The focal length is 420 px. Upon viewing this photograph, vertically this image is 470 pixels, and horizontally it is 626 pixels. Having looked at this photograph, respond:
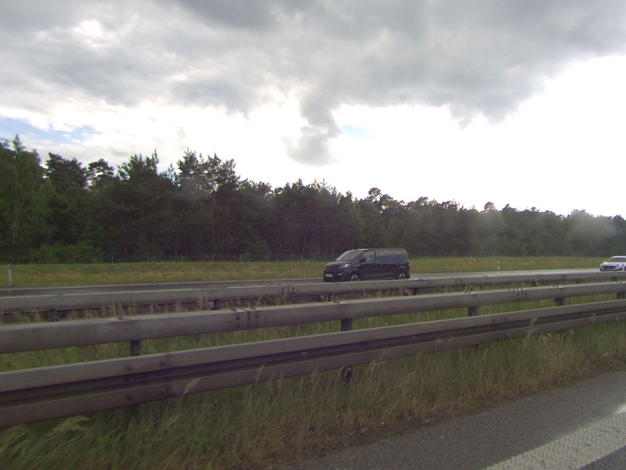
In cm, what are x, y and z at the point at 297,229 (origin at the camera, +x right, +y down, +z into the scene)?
(-219, -65, 5599)

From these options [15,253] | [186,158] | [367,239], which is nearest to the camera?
[15,253]

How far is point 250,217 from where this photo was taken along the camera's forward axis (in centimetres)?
5906

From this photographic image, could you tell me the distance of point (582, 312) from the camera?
6210mm

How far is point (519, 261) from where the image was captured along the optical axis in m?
63.9

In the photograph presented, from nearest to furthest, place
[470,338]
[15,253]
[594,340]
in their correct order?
[470,338] → [594,340] → [15,253]

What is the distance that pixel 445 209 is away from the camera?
251 feet

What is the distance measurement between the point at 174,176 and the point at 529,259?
2103 inches

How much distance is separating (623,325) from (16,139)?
49518mm

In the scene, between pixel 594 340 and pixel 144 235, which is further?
pixel 144 235

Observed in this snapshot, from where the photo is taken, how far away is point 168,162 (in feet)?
158

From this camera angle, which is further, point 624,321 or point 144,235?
point 144,235

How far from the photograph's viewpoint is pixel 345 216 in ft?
197

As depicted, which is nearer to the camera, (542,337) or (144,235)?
(542,337)

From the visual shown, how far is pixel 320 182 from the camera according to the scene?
2362 inches

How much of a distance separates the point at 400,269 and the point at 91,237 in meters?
44.4

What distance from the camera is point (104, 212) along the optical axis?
42507mm

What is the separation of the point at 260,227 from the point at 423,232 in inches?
1106

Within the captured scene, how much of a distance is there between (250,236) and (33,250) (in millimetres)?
25057

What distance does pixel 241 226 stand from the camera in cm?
5584

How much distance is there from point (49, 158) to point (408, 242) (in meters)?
66.6

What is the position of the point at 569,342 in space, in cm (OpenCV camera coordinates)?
(327, 133, 553)

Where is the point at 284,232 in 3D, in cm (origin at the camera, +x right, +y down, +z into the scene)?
(-399, -36, 5724)
